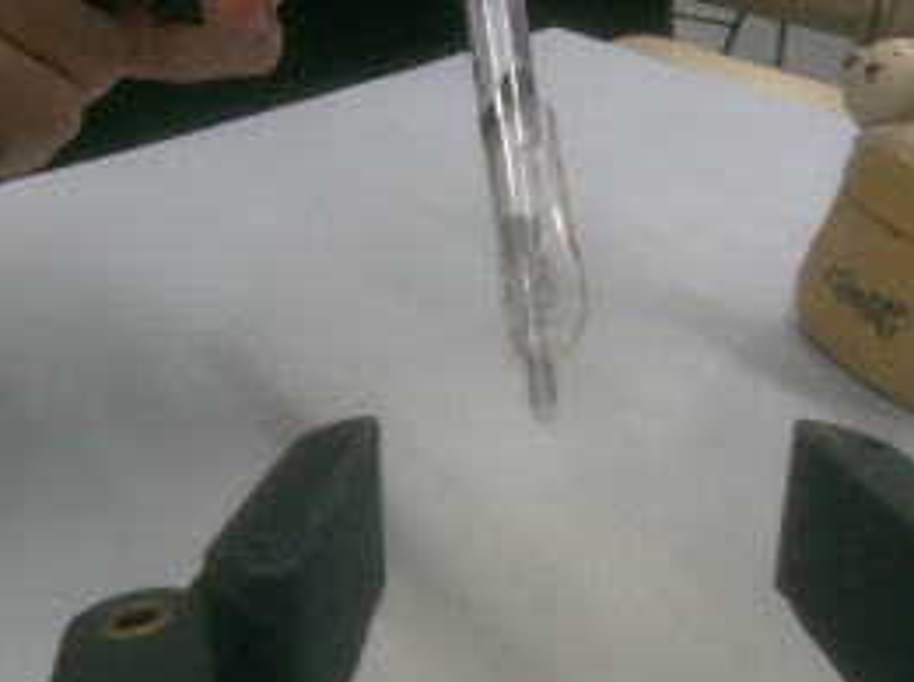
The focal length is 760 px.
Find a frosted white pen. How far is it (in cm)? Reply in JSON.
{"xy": [544, 285], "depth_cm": 14.5}
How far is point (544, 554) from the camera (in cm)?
21.4
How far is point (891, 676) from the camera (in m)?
0.079
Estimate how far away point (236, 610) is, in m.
0.067
